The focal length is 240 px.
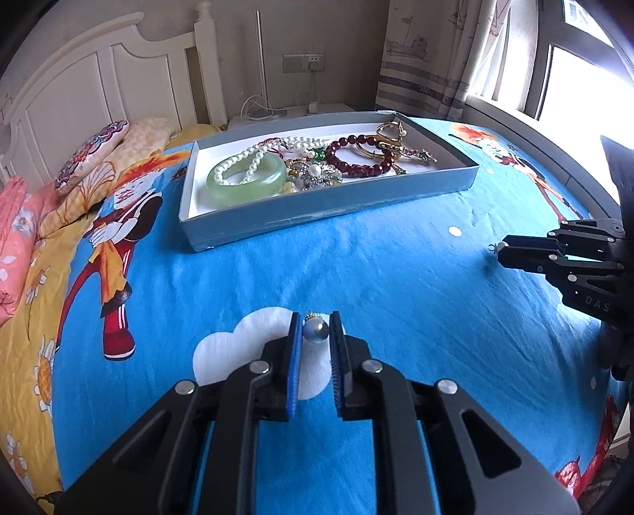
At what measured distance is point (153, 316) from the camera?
13.8 cm

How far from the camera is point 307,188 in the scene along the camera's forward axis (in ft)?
0.696

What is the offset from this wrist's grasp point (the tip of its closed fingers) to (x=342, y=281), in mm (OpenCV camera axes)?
(17, -22, 25)

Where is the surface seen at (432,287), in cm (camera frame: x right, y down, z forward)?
(7.9, 1.8, 15.1)

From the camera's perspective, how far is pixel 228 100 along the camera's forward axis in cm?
81.2

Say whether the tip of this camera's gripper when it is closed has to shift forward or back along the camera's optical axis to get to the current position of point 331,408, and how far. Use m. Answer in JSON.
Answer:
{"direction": "back", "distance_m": 0.024}

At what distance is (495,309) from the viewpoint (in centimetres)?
13.7

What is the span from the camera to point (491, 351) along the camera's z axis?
11.8cm

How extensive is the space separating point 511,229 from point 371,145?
0.605 feet

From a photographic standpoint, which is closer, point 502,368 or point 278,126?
point 502,368

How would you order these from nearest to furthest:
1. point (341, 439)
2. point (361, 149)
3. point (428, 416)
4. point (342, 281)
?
point (428, 416) → point (341, 439) → point (342, 281) → point (361, 149)

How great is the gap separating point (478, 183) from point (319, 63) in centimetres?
92.7

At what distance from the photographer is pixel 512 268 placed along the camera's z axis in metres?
0.148

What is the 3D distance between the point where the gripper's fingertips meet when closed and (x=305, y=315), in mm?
12

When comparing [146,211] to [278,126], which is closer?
[146,211]

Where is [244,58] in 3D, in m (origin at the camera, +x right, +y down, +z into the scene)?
(-0.285, -0.803, 0.693)

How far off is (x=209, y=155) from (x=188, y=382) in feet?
0.886

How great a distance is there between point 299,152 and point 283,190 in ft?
0.180

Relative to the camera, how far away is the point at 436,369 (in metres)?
0.116

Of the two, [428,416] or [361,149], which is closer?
[428,416]

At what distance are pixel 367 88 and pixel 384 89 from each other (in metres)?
0.291

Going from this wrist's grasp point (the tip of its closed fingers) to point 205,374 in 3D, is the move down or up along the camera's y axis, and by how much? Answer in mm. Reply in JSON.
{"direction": "down", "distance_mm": 29}

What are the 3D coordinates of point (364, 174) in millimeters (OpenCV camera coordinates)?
(48, -85, 228)

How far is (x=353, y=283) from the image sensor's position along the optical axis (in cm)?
15.5

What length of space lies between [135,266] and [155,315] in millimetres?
60

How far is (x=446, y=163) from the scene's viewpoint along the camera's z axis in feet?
0.820

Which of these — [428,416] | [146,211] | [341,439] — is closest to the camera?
[428,416]
